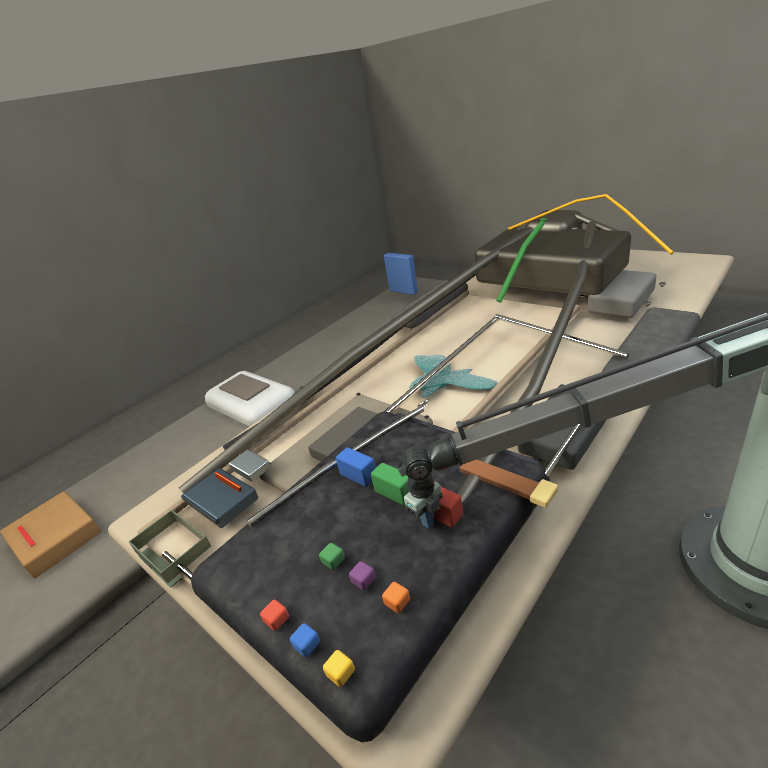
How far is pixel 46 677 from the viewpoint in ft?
5.927

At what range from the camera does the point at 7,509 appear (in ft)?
8.838

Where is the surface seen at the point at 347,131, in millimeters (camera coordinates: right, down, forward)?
(-319, -2209, 4307)

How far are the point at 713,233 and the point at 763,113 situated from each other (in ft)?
2.326

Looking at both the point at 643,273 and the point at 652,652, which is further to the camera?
the point at 643,273

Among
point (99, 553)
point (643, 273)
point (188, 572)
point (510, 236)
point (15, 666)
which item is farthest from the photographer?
point (510, 236)

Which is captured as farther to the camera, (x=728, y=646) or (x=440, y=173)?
(x=440, y=173)

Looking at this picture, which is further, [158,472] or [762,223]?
[762,223]

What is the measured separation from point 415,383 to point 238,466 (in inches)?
31.67

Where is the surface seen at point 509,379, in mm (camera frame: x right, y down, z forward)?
(523, -19, 2051)

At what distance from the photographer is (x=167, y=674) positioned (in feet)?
5.717

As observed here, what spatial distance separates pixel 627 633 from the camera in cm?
159.4

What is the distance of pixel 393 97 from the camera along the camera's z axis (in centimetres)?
424.1

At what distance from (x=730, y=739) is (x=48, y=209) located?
3738 millimetres

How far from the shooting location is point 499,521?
1340mm

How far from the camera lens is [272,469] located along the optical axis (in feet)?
5.870

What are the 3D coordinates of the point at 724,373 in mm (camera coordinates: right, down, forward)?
(791, -24, 1143)

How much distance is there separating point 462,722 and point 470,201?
399.6 centimetres

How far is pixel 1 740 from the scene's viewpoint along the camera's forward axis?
5.403 ft

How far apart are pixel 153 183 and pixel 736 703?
3.776 metres

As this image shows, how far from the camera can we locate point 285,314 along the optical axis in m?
4.256

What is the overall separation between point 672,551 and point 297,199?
3587mm

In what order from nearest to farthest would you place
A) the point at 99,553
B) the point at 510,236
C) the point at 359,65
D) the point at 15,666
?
the point at 15,666
the point at 99,553
the point at 510,236
the point at 359,65
